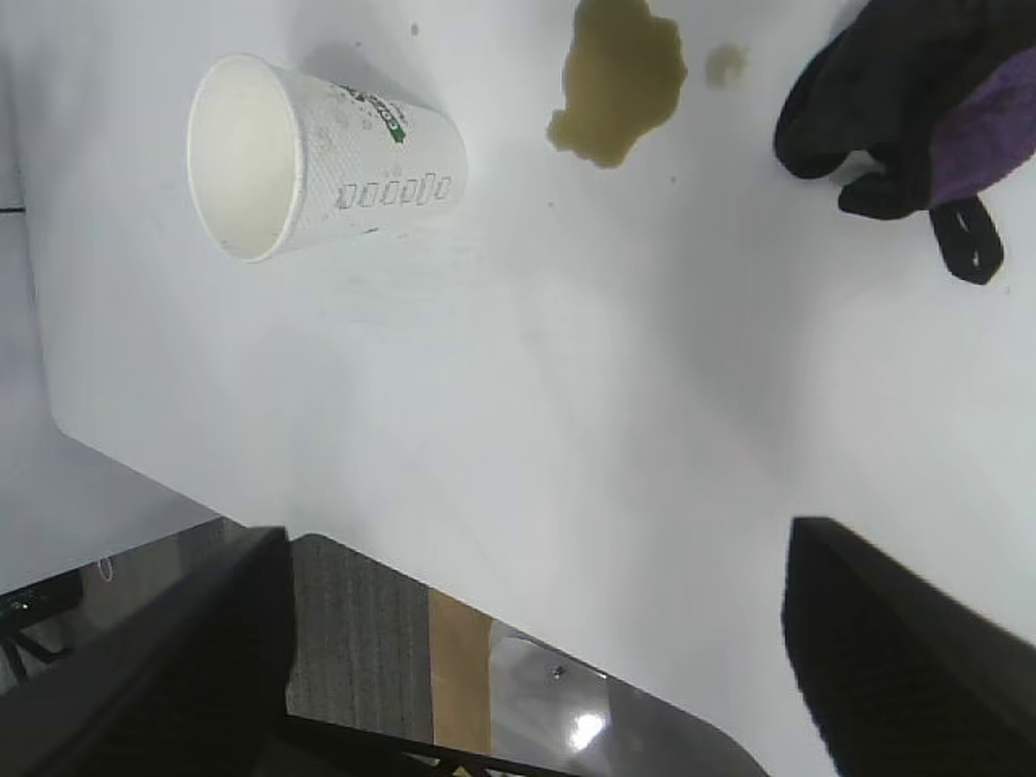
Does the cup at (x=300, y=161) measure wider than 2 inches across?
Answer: yes
